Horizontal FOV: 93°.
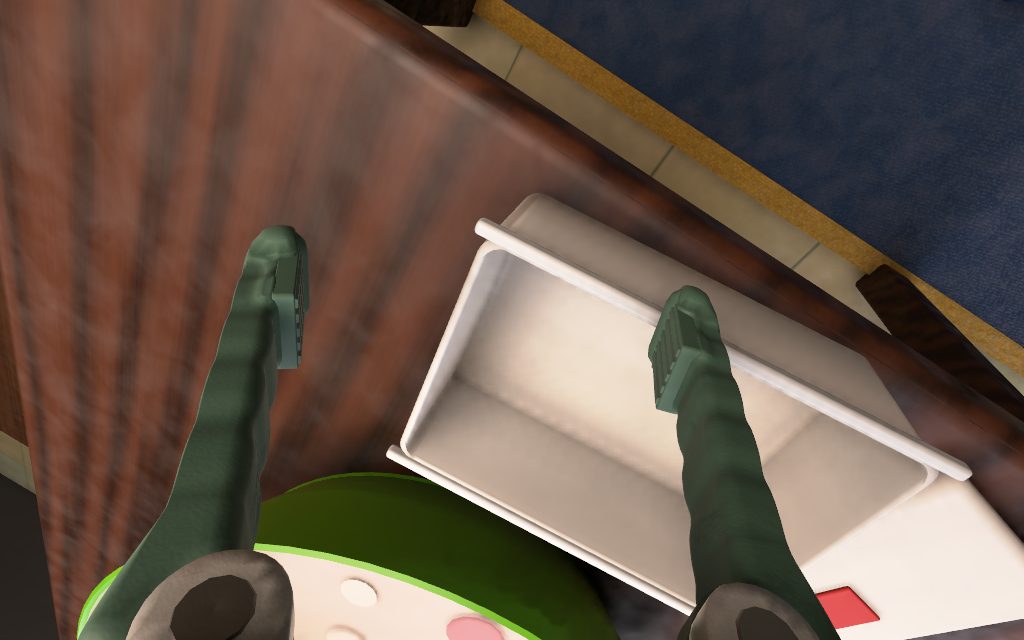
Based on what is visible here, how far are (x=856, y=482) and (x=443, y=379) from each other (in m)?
0.206

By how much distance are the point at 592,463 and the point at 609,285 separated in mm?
163

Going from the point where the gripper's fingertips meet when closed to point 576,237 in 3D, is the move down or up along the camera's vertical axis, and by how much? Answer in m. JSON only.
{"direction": "up", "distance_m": 0.029}

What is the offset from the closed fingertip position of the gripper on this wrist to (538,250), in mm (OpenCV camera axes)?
(18, -18, 7)

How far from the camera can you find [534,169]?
0.825ft

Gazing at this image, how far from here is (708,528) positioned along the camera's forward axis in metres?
0.101

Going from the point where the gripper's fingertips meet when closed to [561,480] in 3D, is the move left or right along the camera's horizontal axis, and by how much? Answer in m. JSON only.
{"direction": "right", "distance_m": 0.037}

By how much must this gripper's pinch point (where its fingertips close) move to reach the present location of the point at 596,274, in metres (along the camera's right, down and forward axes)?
(0.040, -0.009, 0.011)

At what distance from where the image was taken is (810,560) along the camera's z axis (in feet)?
0.731

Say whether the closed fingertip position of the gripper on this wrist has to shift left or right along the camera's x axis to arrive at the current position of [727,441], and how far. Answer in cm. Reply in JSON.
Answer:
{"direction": "right", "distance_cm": 5.7}

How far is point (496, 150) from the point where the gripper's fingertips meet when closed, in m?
0.110

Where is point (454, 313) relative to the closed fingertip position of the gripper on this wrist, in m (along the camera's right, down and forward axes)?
(-0.017, 0.006, 0.033)

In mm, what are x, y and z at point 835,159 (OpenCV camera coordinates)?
(533, -265, 800)

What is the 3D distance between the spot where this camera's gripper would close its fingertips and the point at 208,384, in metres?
0.097

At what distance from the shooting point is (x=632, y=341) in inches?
10.98

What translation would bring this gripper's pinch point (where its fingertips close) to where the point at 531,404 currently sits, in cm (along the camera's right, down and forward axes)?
(2.1, 6.4, 14.4)

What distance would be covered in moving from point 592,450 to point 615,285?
0.165 m

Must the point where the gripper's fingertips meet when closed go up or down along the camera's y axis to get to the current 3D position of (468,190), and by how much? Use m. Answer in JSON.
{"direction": "up", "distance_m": 0.063}

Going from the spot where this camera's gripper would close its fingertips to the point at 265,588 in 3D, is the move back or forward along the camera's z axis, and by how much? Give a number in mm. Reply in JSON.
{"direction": "back", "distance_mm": 112}

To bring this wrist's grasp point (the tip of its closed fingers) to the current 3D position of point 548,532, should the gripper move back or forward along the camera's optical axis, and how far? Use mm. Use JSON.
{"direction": "forward", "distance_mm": 82}
